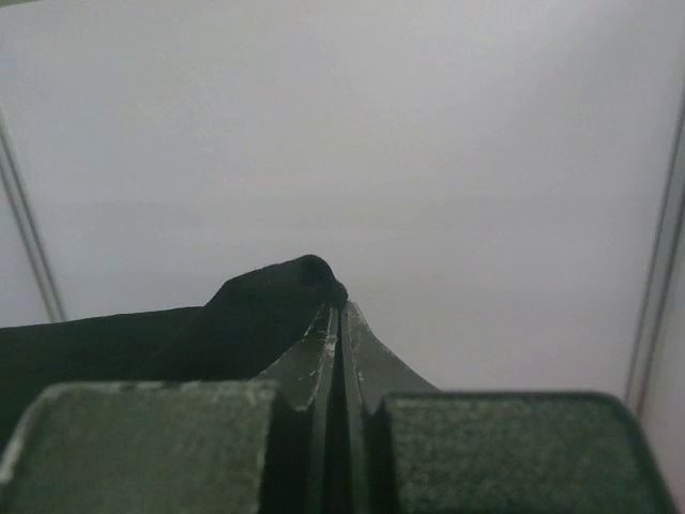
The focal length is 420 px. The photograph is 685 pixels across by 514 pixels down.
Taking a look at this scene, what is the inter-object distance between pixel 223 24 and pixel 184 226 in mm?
365

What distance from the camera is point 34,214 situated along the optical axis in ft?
2.954

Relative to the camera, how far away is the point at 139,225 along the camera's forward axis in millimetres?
839

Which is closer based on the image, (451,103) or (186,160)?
(451,103)

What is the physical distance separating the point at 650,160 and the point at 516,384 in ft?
1.379

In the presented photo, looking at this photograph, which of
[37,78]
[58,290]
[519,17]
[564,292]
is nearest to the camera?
[519,17]

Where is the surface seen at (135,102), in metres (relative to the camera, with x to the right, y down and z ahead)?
(-0.376, -0.289, 0.747)

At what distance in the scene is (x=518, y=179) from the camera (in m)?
0.632

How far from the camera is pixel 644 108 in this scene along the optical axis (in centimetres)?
56.1

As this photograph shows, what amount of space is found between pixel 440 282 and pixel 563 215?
21.7 centimetres

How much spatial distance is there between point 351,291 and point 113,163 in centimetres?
52.4

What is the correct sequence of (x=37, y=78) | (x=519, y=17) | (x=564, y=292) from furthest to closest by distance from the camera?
1. (x=37, y=78)
2. (x=564, y=292)
3. (x=519, y=17)

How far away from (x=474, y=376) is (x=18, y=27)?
1048 millimetres

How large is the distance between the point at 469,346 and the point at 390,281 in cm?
18.5

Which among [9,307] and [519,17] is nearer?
[519,17]

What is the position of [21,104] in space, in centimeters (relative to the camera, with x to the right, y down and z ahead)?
(-63.0, -31.0, 80.9)

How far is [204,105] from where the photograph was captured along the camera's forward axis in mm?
716

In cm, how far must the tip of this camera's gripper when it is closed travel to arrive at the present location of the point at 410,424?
11.7

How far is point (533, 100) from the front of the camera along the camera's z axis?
0.590 meters

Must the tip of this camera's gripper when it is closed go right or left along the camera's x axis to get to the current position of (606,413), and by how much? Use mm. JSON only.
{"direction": "right", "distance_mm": 22}

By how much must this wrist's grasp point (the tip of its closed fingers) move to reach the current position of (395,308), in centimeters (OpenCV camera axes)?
(9.5, 6.6, 61.1)

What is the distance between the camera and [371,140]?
667 millimetres

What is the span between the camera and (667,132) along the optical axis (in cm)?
56.4

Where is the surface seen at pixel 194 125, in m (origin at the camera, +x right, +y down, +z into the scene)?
(-0.264, -0.242, 0.734)

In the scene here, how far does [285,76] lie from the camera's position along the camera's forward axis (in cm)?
66.5

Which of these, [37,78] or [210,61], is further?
[37,78]

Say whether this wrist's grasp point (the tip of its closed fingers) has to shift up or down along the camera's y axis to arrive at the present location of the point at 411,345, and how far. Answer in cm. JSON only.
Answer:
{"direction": "down", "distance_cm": 13.6}
